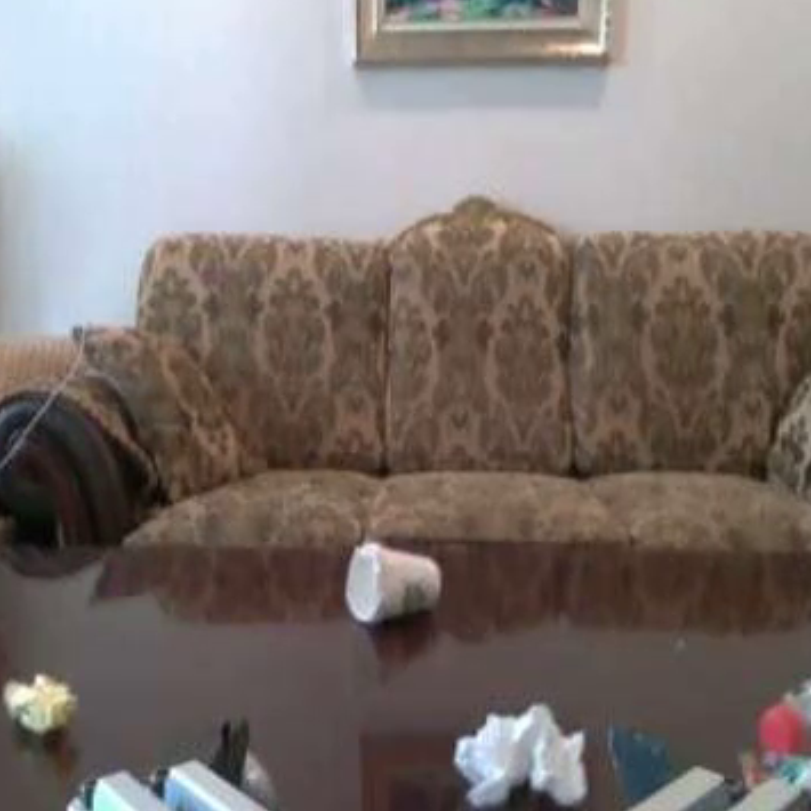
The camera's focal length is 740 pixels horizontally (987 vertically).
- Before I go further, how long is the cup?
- ~108 mm
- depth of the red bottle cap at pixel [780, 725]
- ~578 mm
